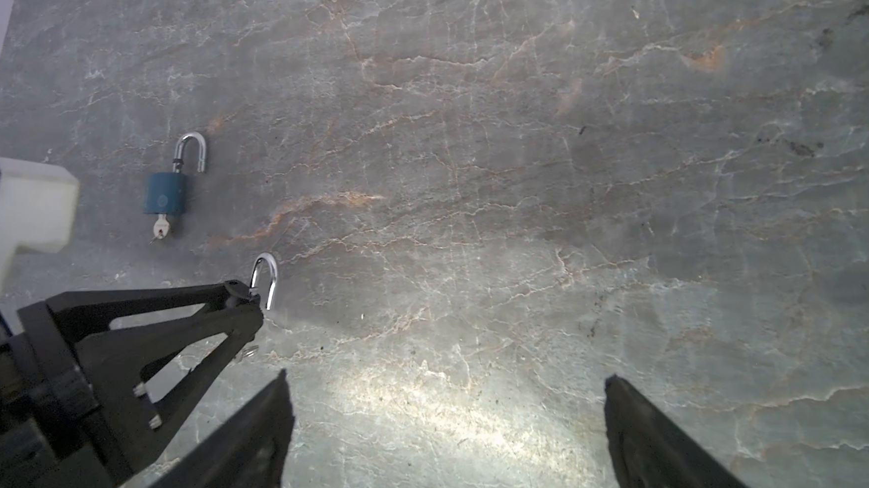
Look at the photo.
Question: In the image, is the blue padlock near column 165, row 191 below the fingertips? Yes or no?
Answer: no

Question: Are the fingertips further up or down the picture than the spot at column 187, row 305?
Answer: down

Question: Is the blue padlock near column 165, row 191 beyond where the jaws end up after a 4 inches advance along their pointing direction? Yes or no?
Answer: yes

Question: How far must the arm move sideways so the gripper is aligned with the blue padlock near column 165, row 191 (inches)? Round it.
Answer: 10 inches to the left

